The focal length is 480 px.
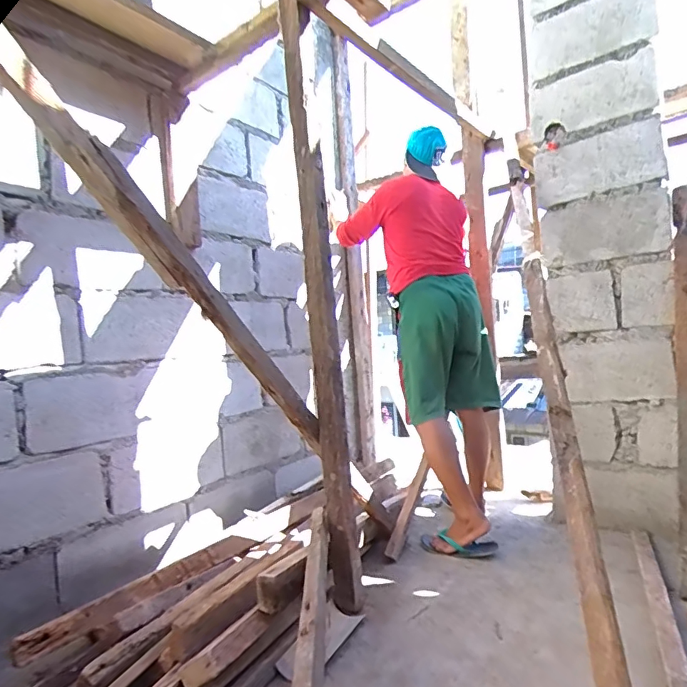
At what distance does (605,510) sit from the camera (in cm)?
158.2

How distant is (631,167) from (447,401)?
3.314 ft

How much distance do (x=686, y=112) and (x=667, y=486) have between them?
1.365 meters

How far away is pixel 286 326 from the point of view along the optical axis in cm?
216.9

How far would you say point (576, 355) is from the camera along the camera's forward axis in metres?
1.672

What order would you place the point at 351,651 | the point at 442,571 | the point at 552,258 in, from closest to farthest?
the point at 351,651 → the point at 442,571 → the point at 552,258

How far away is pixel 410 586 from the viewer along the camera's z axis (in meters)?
1.389

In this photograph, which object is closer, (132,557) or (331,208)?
(132,557)

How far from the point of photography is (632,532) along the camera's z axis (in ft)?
4.973

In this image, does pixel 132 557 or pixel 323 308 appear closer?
pixel 323 308

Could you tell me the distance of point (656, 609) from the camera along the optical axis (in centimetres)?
107.4

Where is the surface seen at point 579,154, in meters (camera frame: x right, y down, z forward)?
(0.842, -0.672, 1.693)

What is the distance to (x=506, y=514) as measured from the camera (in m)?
1.848

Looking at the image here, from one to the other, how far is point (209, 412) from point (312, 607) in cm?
95.7

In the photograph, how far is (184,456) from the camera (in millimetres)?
1676

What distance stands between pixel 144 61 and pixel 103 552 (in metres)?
1.735

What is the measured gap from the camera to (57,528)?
1355 mm

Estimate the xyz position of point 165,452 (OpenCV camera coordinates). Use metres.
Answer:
(-0.592, 0.366, 1.617)

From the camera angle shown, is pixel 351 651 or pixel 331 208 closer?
pixel 351 651

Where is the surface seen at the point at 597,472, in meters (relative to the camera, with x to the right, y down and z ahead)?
(0.882, 0.450, 1.623)

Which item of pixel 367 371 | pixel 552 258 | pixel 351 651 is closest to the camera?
pixel 351 651

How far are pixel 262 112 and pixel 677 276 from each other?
6.104 ft

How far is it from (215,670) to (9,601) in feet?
2.306
